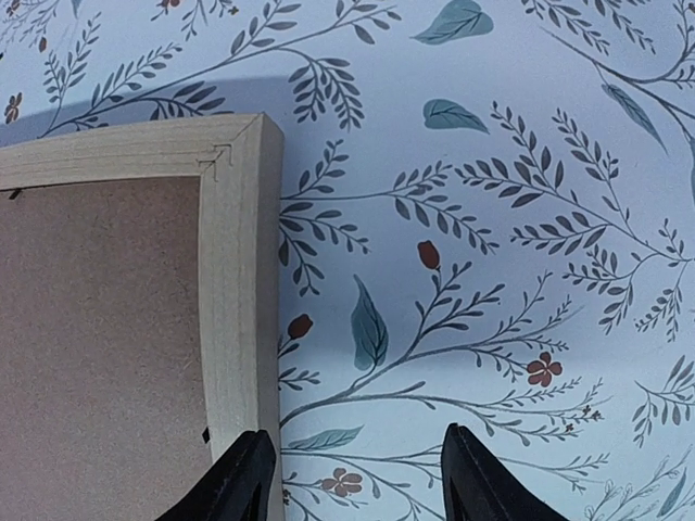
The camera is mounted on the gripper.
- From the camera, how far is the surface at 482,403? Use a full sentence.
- The estimated depth of the surface at 482,403 from the camera is 12.4 cm.
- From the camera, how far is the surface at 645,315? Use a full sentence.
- The estimated depth of the surface at 645,315 from the camera is 11.8 cm.
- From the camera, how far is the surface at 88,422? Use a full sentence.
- The estimated depth of the surface at 88,422 from the camera is 13.2 cm.
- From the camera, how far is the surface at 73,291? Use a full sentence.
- The estimated depth of the surface at 73,291 from the camera is 12.6 cm.
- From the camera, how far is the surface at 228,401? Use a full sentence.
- The estimated depth of the surface at 228,401 from the camera is 10.3 cm.
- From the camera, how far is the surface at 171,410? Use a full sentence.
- The estimated depth of the surface at 171,410 from the camera is 12.6 cm.
